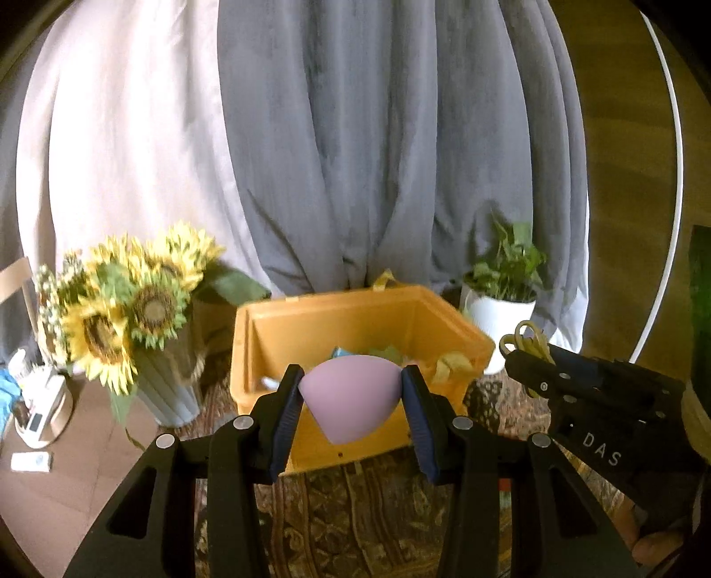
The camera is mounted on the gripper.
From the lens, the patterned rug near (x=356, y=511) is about 24 centimeters away.
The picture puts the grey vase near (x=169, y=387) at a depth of 28 centimeters.
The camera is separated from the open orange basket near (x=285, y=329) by 39 centimeters.
